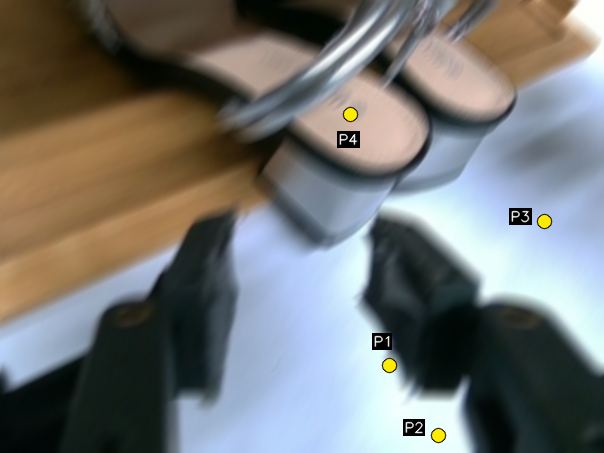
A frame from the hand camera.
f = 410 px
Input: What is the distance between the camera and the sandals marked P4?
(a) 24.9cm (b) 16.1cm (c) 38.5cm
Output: (b) 16.1cm
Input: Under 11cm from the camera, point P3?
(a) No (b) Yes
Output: (a) No
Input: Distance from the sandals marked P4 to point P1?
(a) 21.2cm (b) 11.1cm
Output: (b) 11.1cm
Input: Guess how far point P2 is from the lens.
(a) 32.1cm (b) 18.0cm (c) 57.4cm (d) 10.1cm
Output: (b) 18.0cm
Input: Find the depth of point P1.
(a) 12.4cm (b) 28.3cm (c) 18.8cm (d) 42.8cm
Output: (c) 18.8cm
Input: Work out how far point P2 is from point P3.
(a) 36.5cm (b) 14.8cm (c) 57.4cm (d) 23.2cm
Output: (b) 14.8cm
